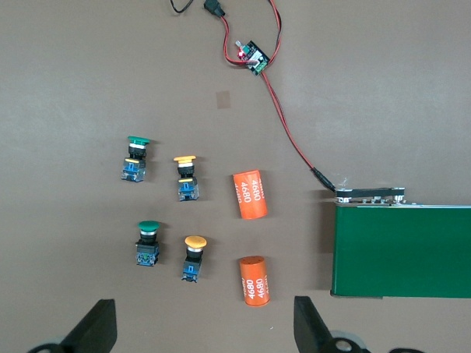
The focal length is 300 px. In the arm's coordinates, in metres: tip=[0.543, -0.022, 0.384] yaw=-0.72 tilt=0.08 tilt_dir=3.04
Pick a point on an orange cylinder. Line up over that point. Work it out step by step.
Orange cylinder: at (253, 268)
Spot straight below the gripper: (233, 196)
Gap right in the picture ≈ 0.035 m
Gap up in the picture ≈ -0.121 m
Picture right, in the arm's axes = (cos(yaw), sin(yaw)) = (cos(-0.72), sin(-0.72)) = (0.752, -0.659)
Picture up, in the arm's axes = (-sin(yaw), cos(yaw)) = (0.659, 0.752)
Move = gap right × picture right + gap up × picture up = 0.035 × (0.752, -0.659) + (-0.121) × (0.659, 0.752) = (-0.053, -0.114) m
Target = tip + move = (0.543, -0.022) + (-0.053, -0.114) = (0.490, -0.136) m
Length of the move = √((-0.053)² + (-0.114)²) = 0.126 m
Lined up before moving (within 0.02 m)? 0.126 ≥ 0.02, so no
